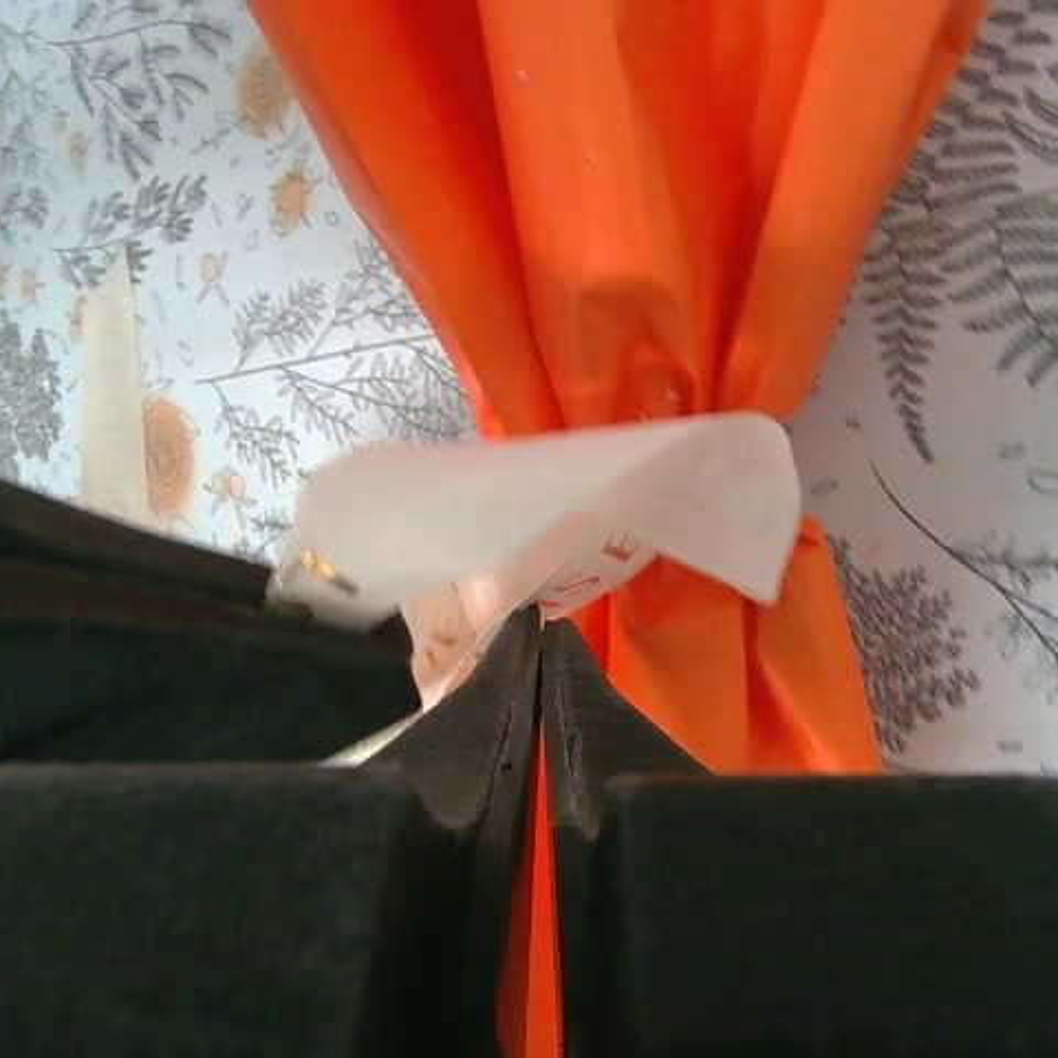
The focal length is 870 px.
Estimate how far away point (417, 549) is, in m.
0.111
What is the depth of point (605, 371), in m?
0.151
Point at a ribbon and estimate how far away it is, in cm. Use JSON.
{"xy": [569, 508], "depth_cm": 11.2}
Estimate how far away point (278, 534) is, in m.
0.300
